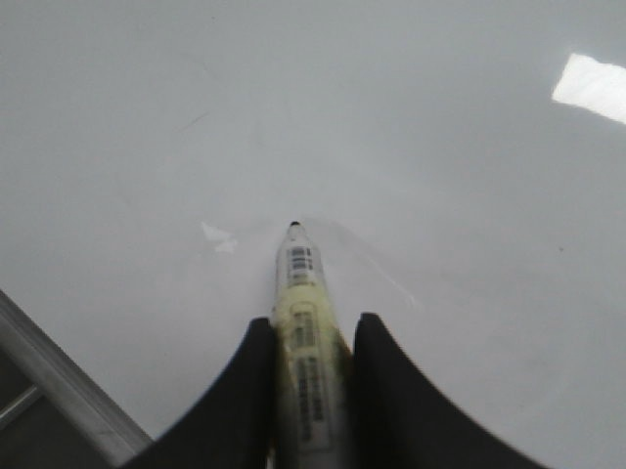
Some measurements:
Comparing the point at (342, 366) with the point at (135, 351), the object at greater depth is the point at (135, 351).
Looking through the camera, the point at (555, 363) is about 6.2 inches away.
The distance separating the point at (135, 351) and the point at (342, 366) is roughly 6.0 inches.
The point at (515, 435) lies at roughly 6.3 inches from the camera.
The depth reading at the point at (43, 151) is 9.8 inches.
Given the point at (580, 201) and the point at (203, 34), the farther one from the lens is the point at (203, 34).
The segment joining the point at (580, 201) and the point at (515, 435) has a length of 3.2 inches.
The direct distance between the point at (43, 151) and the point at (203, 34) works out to 4.1 inches.
